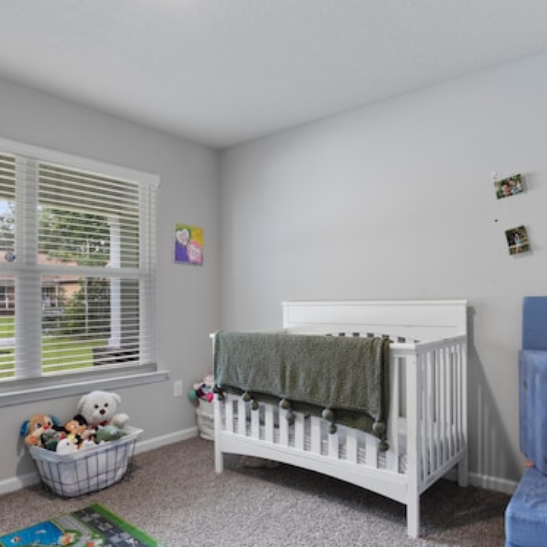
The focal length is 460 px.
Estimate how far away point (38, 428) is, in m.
2.486
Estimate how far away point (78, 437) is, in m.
2.498
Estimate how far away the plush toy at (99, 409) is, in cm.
269.7
